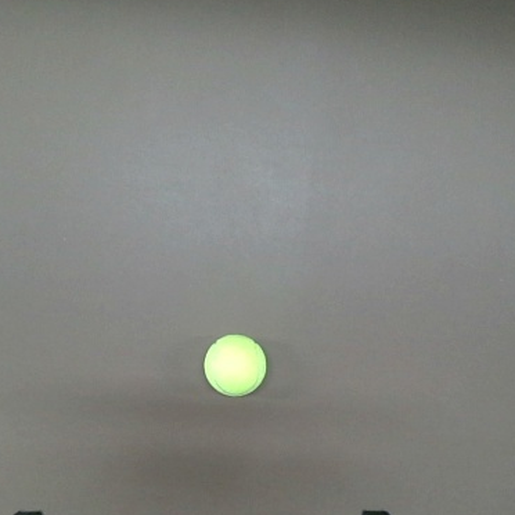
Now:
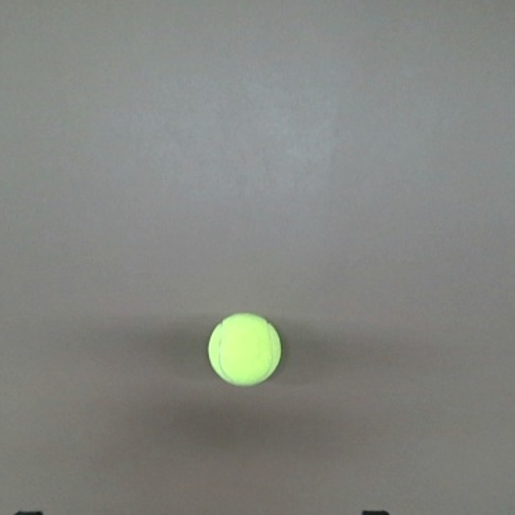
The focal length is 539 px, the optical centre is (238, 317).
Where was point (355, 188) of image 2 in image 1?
[327, 230]
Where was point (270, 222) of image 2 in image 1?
[257, 258]
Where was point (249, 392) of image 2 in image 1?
[239, 403]
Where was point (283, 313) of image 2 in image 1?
[267, 336]
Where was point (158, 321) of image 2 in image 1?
[160, 342]
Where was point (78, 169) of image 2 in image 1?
[95, 213]
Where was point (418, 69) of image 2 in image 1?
[377, 135]
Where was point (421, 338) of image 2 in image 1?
[386, 356]
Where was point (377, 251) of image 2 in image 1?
[346, 282]
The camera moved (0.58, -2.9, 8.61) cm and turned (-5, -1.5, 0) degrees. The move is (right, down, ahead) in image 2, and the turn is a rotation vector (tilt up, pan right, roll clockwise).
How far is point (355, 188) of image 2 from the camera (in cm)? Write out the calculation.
In image 1: (327, 230)
Lens distortion: small
Without the rotation = (327, 230) rotated by (5, 1.5, 0) degrees = (343, 180)
Shift in x = 343 − 355 = -12 px
Pixels from centre = 343 − 238 = 105 px
Depth = (focal length × move right − pixels from centre × move ahead) / shift = (539 × 0.58 − 105 × 8.61) / (-12) = (312.62 − 904.05) / (-12) = -591.43 / (-12) = 49.3 cm
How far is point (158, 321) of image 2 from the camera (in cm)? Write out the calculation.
In image 1: (160, 342)
Lens distortion: small
Without the rotation = (160, 342) rotated by (5, 1.5, 0) degrees = (174, 295)
Shift in y = 295 − 321 = -26 px
Pixels from centre = 295 − 317 = -22 px
Depth = (focal length × move down − pixels from centre × move ahead) / shift = (539 × (-2.9) − (-22) × 8.61) / (-26) = (-1563.1 − (-189.42)) / (-26) = -1373.68 / (-26) = 52.8 cm
